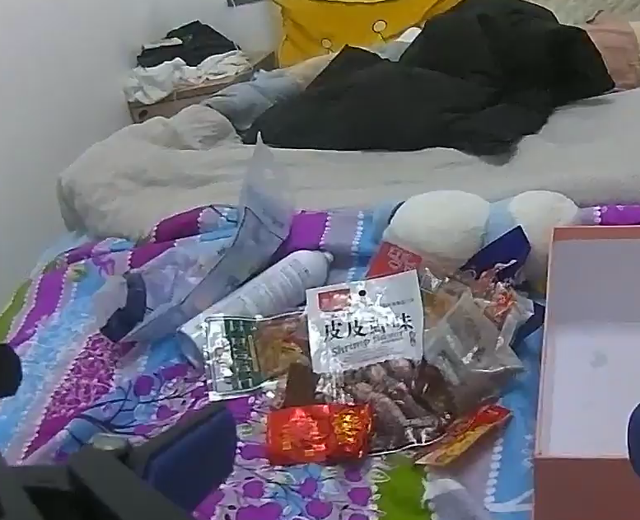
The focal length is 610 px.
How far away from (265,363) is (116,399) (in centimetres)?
16.9

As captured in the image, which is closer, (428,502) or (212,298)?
(428,502)

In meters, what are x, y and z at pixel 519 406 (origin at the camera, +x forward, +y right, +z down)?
(0.526, 0.179, 0.135)

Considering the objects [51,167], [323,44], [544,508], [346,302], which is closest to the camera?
[544,508]

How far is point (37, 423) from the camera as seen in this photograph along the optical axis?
2.112 feet

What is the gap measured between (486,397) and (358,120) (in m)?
0.61

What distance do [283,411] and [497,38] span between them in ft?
2.73

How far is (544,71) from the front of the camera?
103.1cm

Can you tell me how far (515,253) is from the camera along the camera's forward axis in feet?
2.11

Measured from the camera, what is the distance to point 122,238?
1.00m

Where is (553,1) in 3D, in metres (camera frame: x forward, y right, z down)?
(1.823, 0.757, -0.882)

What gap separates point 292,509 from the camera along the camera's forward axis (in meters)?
0.48

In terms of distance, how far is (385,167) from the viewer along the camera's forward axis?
960mm

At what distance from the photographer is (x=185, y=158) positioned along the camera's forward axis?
1104 mm

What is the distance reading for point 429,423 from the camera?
532 millimetres

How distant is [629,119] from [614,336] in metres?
0.54

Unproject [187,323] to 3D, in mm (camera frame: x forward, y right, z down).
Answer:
(687, -153, 71)

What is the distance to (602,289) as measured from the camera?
58.4cm

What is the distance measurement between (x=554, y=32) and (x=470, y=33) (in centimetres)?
16.1

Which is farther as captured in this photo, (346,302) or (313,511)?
(346,302)

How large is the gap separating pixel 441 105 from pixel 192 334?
1.909 feet

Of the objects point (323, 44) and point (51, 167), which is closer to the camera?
point (51, 167)

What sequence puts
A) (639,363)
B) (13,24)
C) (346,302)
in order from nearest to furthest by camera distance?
(639,363) → (346,302) → (13,24)
